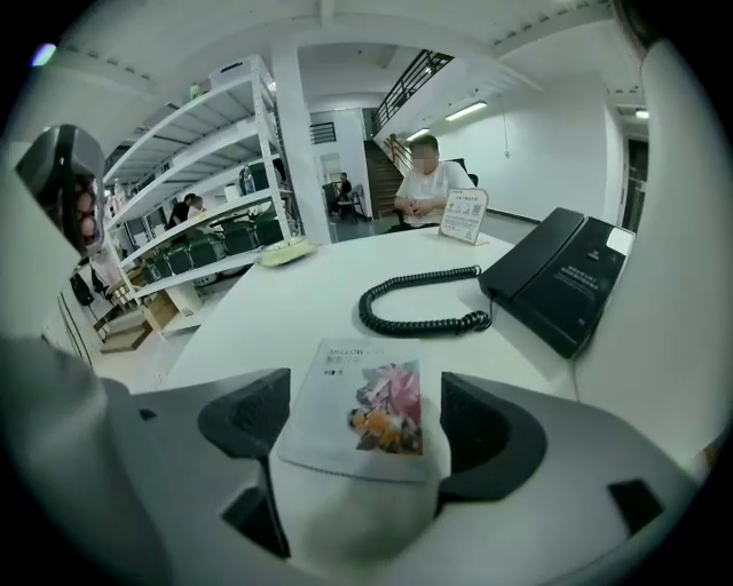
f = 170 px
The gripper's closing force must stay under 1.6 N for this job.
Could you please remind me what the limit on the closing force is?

Under 1.6 N

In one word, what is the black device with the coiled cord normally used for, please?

Calling

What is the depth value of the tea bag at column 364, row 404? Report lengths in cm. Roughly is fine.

10 centimetres

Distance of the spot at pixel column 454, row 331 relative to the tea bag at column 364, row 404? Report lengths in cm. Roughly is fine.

9 centimetres

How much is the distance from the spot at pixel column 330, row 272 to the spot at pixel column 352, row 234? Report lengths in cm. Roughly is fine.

281 centimetres

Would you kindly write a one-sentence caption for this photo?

A gripper reaches over a packet with a floral picture on a white table, with a seated person and shelves in the background.

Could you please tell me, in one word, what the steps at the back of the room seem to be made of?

Wood

